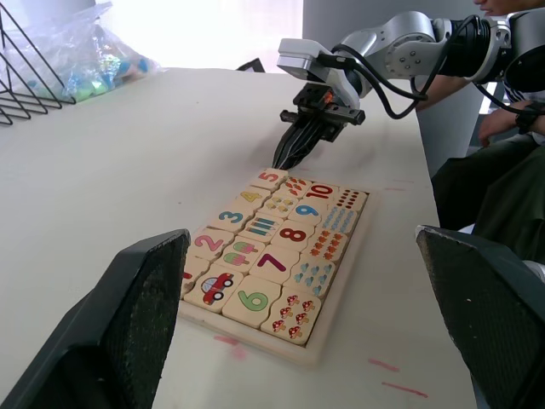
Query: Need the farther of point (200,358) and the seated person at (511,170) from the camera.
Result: Given point (200,358) and the seated person at (511,170), the farther one from the lens is the seated person at (511,170).
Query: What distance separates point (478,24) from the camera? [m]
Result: The camera sees point (478,24) at a depth of 0.348 meters.
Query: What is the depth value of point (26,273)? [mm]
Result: The estimated depth of point (26,273) from the camera is 238 millimeters.
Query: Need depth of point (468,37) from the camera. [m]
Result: Relative to the camera, point (468,37) sits at a depth of 0.348 meters.
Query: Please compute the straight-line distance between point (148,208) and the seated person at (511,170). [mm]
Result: The distance separating point (148,208) and the seated person at (511,170) is roughly 887 millimeters.
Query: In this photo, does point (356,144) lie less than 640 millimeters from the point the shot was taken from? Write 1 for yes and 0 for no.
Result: 1
